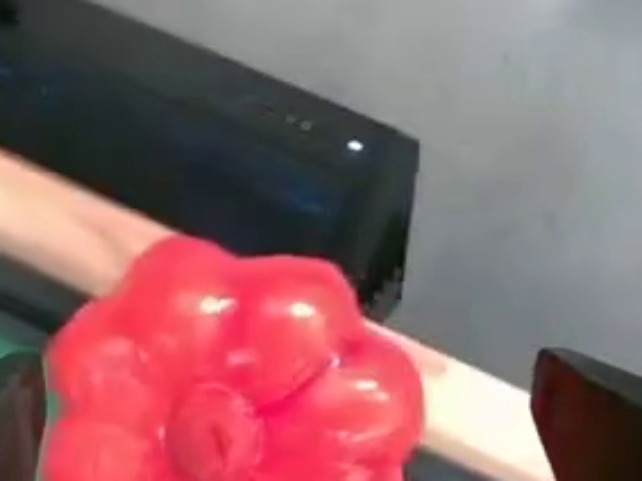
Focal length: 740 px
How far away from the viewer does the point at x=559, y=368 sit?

10.5 centimetres

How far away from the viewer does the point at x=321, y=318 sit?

14.2 centimetres

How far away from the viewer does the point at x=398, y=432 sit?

14.1 centimetres

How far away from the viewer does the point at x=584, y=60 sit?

114.4 centimetres

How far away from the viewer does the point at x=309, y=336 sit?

14.0 centimetres

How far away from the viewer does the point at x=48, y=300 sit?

19.3 centimetres

